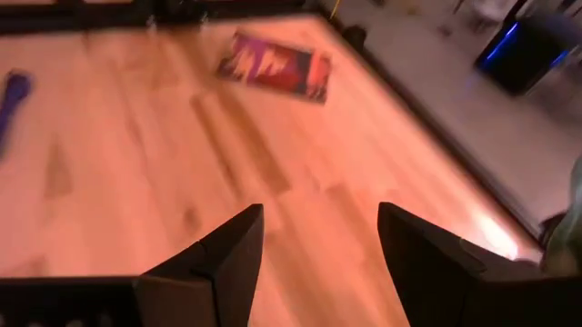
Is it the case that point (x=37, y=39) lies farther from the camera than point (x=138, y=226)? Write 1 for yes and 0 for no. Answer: 1
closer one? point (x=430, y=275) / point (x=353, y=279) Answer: Going with point (x=430, y=275).
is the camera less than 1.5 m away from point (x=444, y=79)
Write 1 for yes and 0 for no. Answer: 0
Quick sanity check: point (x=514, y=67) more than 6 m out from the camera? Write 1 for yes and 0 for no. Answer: 0
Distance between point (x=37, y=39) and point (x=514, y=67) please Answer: I get 3.054 m.
